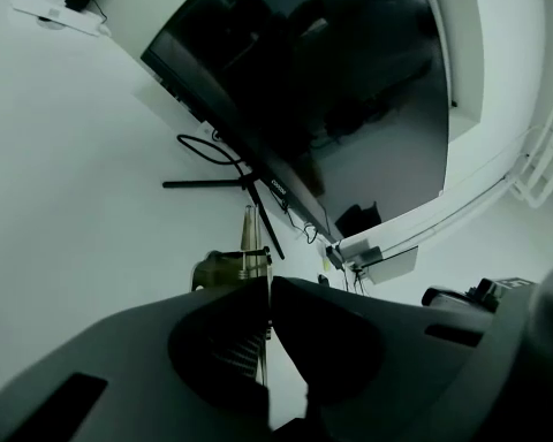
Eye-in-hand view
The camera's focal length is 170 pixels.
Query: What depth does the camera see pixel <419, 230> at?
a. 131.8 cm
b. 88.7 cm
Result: a
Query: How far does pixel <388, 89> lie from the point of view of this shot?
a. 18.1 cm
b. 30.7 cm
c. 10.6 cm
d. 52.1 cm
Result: a
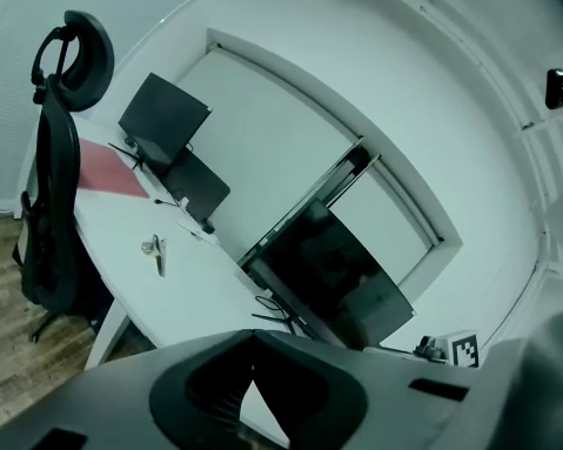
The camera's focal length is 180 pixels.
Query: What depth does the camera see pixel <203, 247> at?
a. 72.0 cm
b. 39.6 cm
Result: a
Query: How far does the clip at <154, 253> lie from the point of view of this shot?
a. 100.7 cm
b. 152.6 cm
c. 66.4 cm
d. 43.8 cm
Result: d
